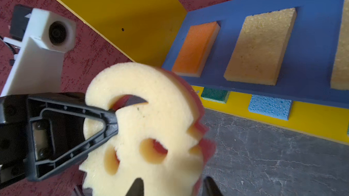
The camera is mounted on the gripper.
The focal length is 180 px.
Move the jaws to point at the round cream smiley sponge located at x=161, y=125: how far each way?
0.4 centimetres left / 1.9 centimetres up
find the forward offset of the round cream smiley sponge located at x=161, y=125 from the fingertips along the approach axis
2.5 centimetres
